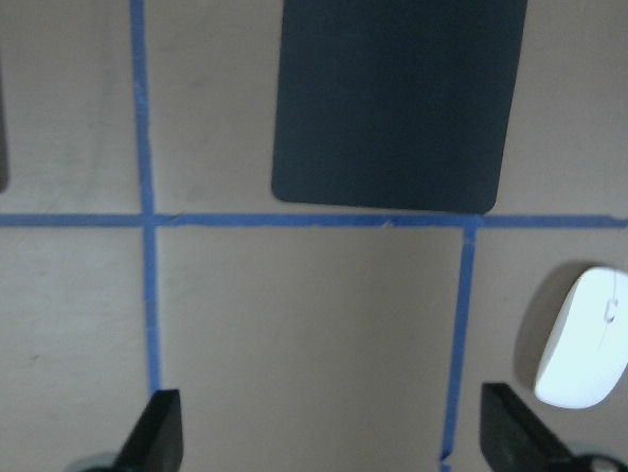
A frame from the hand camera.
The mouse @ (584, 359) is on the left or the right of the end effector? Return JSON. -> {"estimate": "right"}
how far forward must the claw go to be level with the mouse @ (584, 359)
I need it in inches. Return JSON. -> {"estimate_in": 8.3}
